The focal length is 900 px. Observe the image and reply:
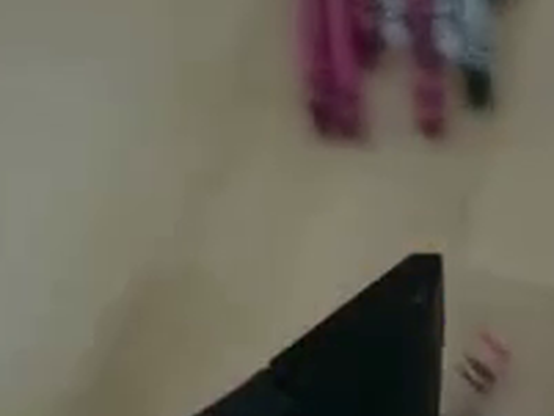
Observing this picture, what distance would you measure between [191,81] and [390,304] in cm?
22.6

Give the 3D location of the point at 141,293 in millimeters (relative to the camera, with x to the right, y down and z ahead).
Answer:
(-37, 24, 278)

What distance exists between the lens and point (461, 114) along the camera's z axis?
0.276 m

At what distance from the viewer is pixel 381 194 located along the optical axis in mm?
272

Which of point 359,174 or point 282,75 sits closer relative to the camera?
point 359,174

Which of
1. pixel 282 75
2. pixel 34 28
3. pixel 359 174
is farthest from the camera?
pixel 34 28

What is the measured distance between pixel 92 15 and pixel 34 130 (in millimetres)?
46

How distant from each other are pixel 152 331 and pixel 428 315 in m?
0.192

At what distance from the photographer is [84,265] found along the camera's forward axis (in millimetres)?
287

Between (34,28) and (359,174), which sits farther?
(34,28)

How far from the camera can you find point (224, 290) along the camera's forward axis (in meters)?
0.272

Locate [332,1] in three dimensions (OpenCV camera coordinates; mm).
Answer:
(18, -69, 297)

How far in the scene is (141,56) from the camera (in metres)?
0.314

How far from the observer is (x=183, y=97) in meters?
0.303

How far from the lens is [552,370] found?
0.782 feet

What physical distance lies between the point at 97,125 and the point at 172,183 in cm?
3.5

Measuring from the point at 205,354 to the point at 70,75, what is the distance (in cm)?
11.0

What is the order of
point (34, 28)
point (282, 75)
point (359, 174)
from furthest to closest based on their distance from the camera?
point (34, 28) > point (282, 75) > point (359, 174)

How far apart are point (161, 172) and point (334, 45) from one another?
6.7cm

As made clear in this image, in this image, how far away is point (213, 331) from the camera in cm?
26.8

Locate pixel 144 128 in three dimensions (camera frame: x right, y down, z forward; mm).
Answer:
(-40, -26, 302)

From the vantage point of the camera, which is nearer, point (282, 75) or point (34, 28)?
point (282, 75)

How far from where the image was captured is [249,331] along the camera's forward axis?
26.5 cm
